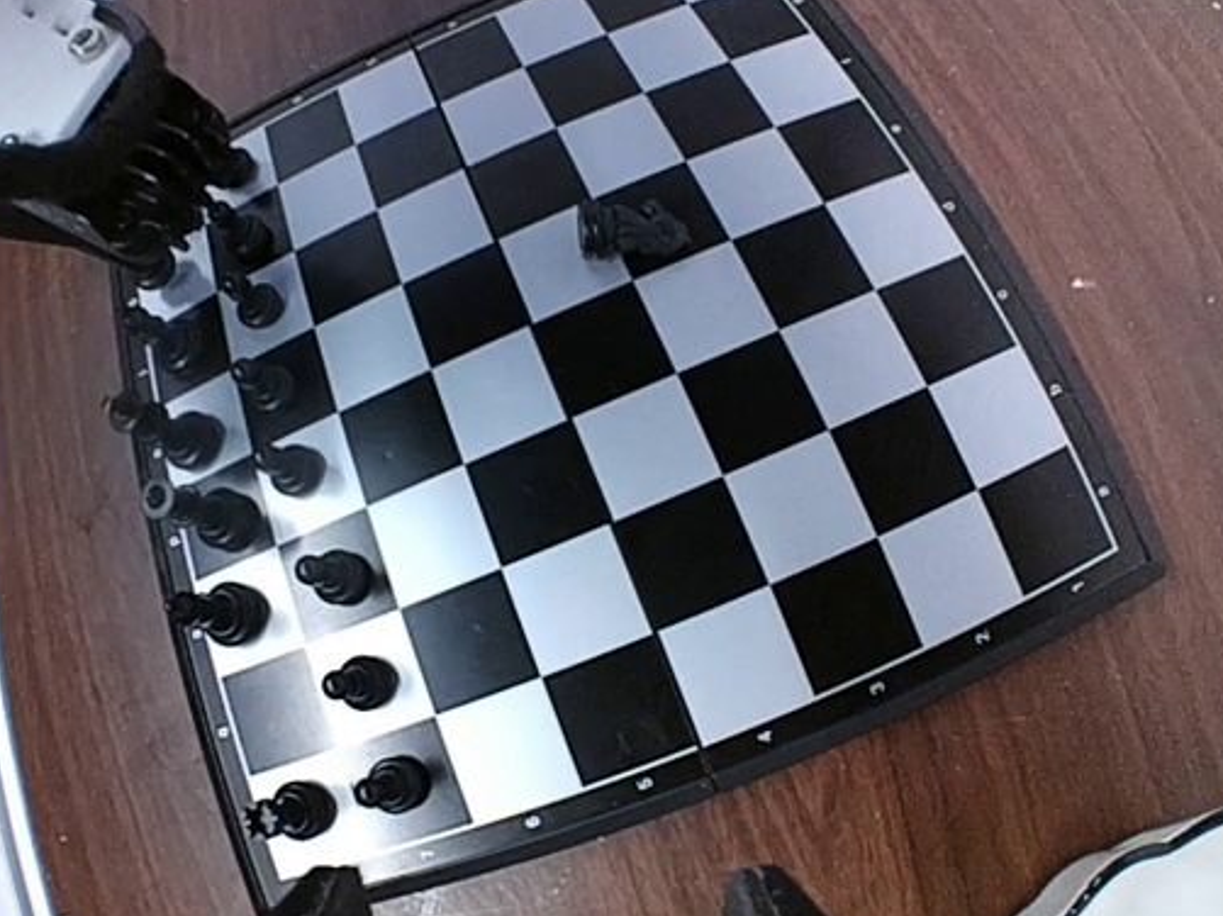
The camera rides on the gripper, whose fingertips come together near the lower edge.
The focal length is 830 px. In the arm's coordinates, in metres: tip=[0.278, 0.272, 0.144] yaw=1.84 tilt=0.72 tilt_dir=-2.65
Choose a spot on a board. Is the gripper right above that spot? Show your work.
Board: pixel (695, 512)
Going straight down, the gripper lands at: (632, 803)
Error right in the picture ≈ 0.020 m
Error up in the picture ≈ 0.075 m
Picture right, in the arm's axes = (cos(yaw), sin(yaw)) = (cos(1.84), sin(1.84)) = (-0.266, 0.964)
Picture up, in the arm's axes = (-sin(yaw), cos(yaw)) = (-0.964, -0.266)
Move = error right * picture right + error up * picture up = 0.020 * (-0.266, 0.964) + 0.075 * (-0.964, -0.266) = (-0.078, -0.001) m
New position = tip + move = (0.278, 0.272) + (-0.078, -0.001) = (0.200, 0.271) m
Length of the move = sqrt((-0.078)^2 + (-0.001)^2) = 0.078 m
Lined up (within 0.02 m)? 0.078 >= 0.02, so no
